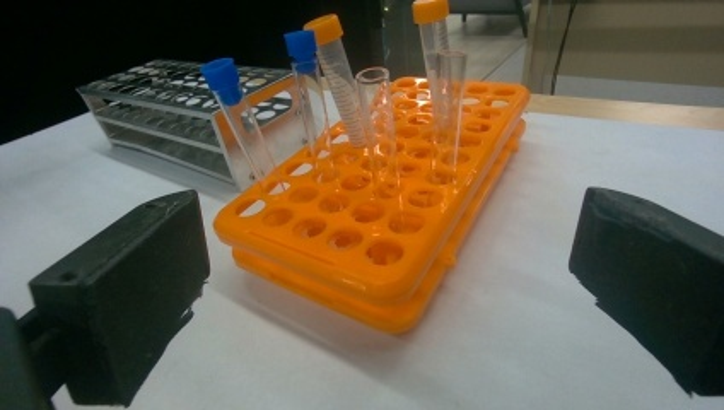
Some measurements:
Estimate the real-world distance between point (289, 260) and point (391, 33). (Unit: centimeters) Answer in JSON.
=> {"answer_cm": 151}
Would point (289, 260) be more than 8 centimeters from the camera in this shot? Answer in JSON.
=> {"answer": true}
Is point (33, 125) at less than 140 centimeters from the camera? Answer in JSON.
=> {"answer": true}
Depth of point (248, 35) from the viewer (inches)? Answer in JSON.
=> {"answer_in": 36}
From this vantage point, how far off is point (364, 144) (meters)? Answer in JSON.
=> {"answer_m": 0.25}
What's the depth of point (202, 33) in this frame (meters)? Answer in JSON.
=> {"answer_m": 0.82}
